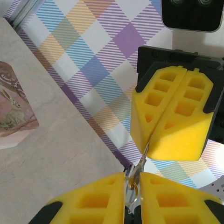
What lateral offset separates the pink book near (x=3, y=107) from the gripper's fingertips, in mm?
left by 245 millimeters
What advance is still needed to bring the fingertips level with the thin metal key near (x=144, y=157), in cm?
0.8 centimeters
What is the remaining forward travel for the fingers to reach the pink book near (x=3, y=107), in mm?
250 millimeters
